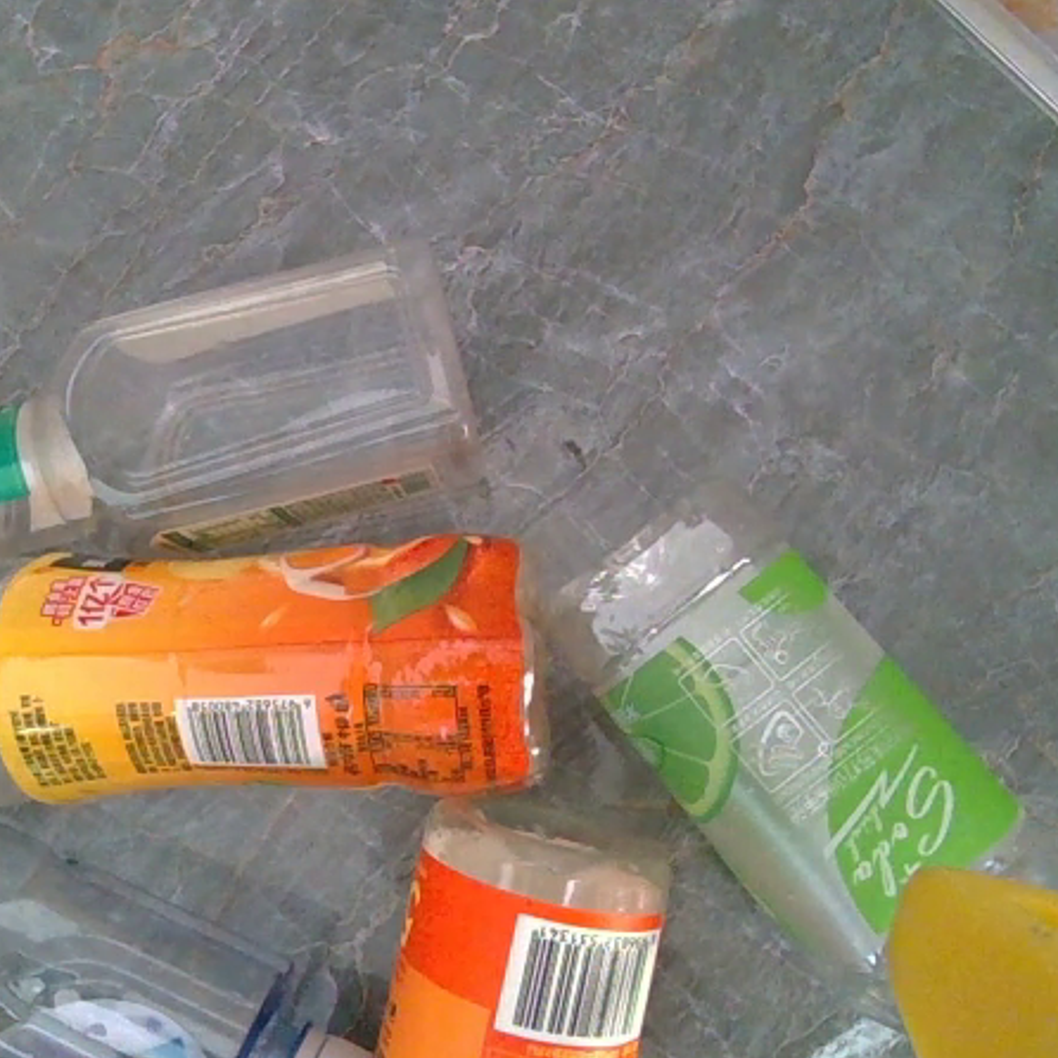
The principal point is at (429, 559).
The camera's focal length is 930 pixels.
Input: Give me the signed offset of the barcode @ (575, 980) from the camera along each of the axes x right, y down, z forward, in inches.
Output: [1.2, 3.4, 7.4]
